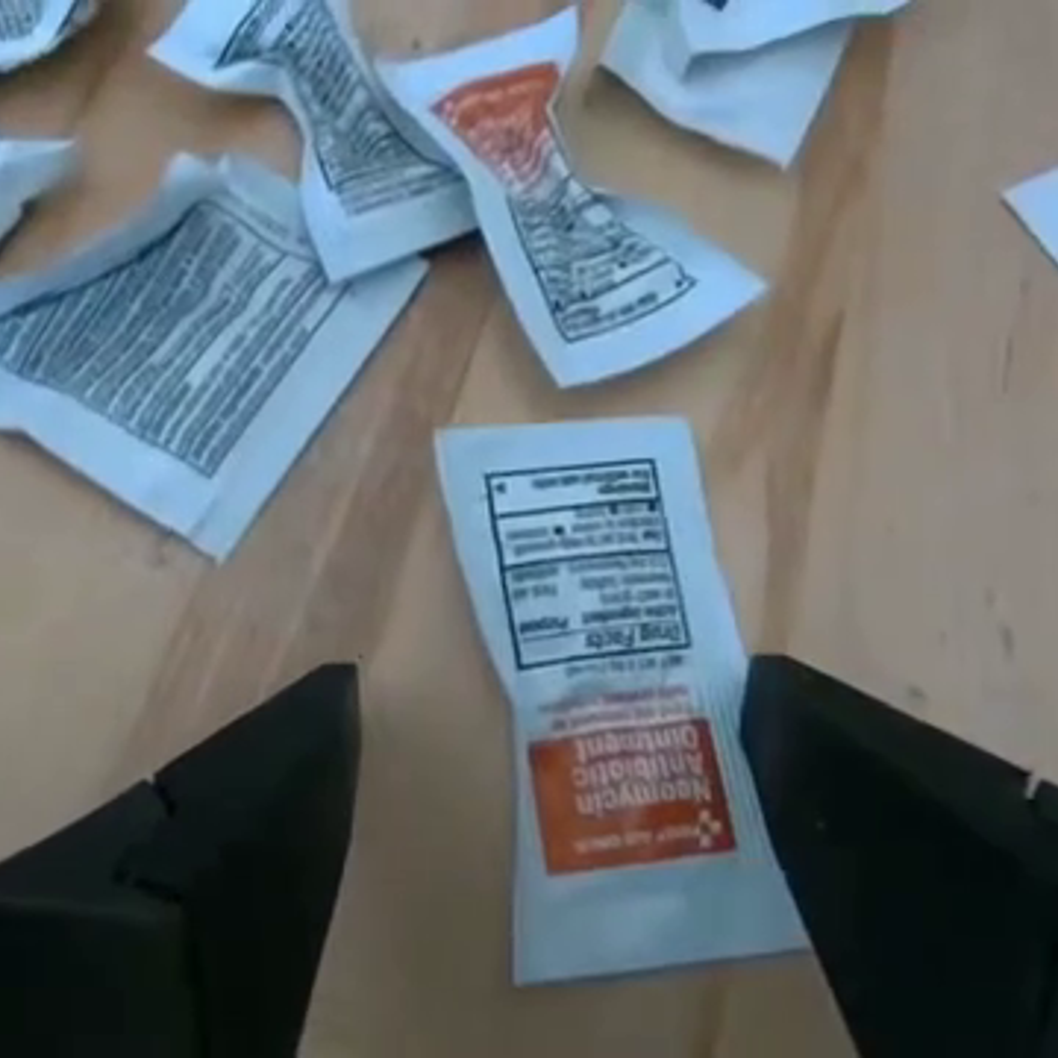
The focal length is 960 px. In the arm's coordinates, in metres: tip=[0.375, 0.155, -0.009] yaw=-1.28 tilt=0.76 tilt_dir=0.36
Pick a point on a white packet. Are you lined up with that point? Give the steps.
White packet: pixel (650, 883)
Where the gripper would land if it went straight down: (553, 698)
Offset right in the image ≈ 0.010 m
Offset up in the image ≈ -0.021 m
Image right, in the arm's axes = (cos(yaw), sin(yaw)) = (cos(-1.28), sin(-1.28)) = (0.287, -0.958)
Image up, in the arm's axes = (-sin(yaw), cos(yaw)) = (0.958, 0.287)
Move = offset right * image right + offset up * image up = 0.010 * (0.287, -0.958) + (-0.021) * (0.958, 0.287) = (-0.017, -0.016) m
Goal = tip + move = (0.375, 0.155) + (-0.017, -0.016) = (0.358, 0.139) m
Distance to move = sqrt((-0.017)^2 + (-0.016)^2) = 0.023 m
Lined up (within 0.02 m)? 0.023 >= 0.02, so no
